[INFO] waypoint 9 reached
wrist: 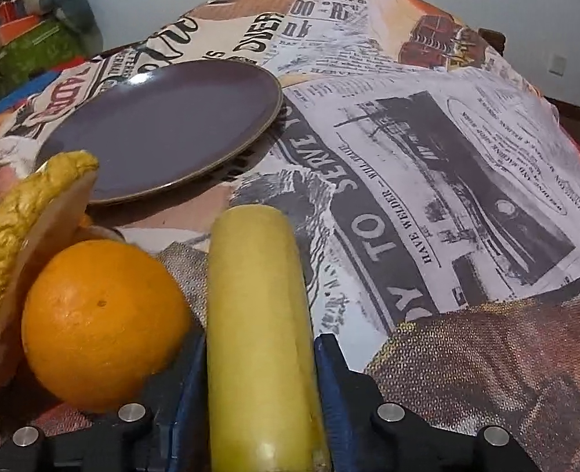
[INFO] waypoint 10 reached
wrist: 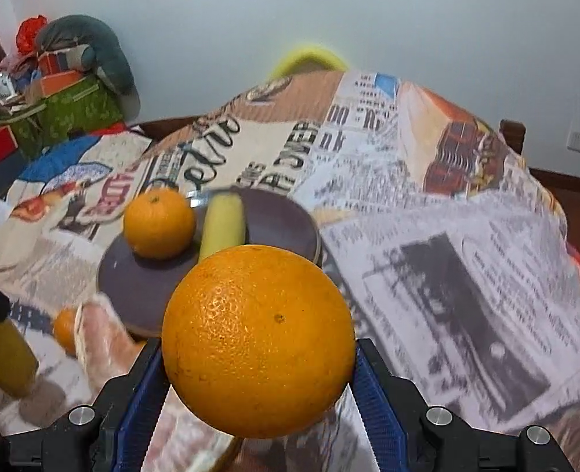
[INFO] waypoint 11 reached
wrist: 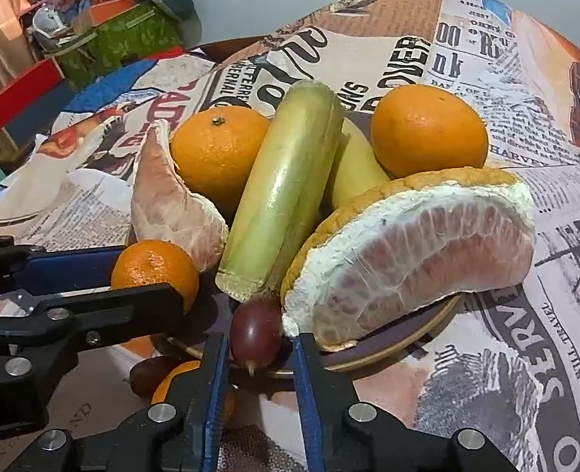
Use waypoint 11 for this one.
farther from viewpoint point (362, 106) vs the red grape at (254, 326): point (362, 106)
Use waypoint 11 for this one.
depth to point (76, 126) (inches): 15.0
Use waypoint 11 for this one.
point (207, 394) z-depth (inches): 3.3
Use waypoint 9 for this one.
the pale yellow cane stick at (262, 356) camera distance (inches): 3.8
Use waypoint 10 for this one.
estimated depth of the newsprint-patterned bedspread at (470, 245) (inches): 12.0
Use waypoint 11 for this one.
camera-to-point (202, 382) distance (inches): 3.5
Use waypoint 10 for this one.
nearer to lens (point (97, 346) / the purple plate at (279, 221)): point (97, 346)
